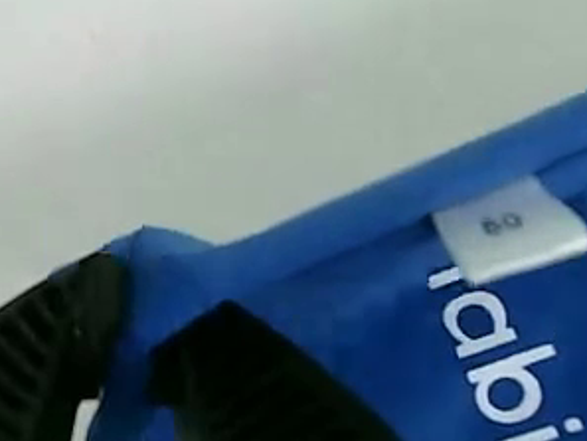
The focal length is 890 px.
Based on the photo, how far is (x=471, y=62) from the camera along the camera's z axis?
0.733ft

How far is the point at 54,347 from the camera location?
11.0 centimetres

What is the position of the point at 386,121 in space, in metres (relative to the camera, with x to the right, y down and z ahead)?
(0.023, -0.024, 0.222)

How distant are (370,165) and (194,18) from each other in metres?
0.061

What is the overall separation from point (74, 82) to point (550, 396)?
0.138 meters

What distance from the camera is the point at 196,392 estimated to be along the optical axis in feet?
0.351

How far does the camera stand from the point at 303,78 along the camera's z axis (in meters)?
0.227

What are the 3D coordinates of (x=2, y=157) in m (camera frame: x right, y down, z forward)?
(-0.076, -0.016, 0.228)

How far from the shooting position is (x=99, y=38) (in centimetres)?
23.5

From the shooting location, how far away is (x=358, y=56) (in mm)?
227

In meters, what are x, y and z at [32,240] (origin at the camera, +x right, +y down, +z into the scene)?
(-0.067, 0.005, 0.223)

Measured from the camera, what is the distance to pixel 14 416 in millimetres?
97

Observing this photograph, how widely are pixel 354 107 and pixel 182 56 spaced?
4.7 centimetres

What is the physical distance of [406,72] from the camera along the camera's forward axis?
0.224 meters

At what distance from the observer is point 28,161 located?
0.746 ft
